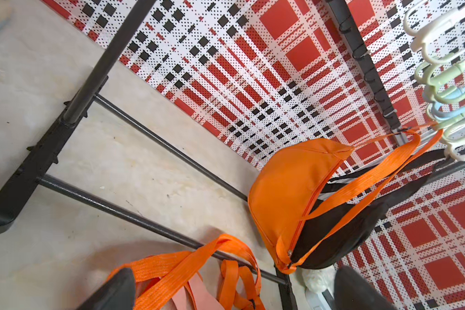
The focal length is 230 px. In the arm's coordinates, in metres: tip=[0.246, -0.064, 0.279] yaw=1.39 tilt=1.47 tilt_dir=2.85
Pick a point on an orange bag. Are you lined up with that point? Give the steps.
Orange bag: pixel (169, 271)
Going straight down, the gripper lands: below the picture
Gap right in the picture ≈ 0.107 m
Gap up in the picture ≈ 0.124 m
Picture right, in the arm's axes = (cos(yaw), sin(yaw)) = (cos(1.39), sin(1.39)) = (0.180, 0.984)
Picture up, in the arm's axes = (-sin(yaw), cos(yaw)) = (-0.984, 0.180)
Move = gap right · picture right + gap up · picture up = 0.107 · (0.180, 0.984) + 0.124 · (-0.984, 0.180) = (-0.103, 0.128) m
New position = tip + move = (0.246, -0.064) + (-0.103, 0.128) = (0.143, 0.064) m
Length of the move = √((-0.103)² + 0.128²) = 0.164 m
Lined up (within 0.02 m)? 0.164 ≥ 0.02, so no
